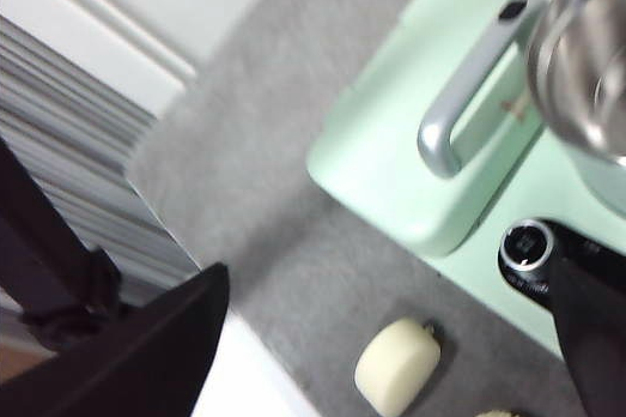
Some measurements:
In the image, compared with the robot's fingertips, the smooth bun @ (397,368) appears lower.
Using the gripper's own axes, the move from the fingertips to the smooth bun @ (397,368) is 0.3 inches right, 7.9 inches down and 7.3 inches forward.
